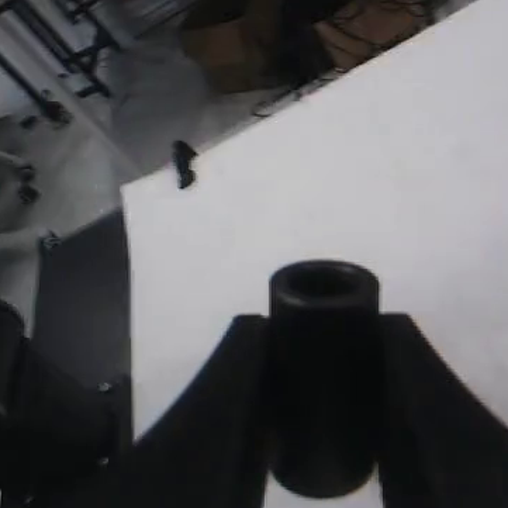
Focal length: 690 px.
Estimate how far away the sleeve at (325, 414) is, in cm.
10.8
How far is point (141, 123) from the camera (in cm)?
243.6
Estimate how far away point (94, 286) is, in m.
0.73
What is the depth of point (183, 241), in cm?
71.7
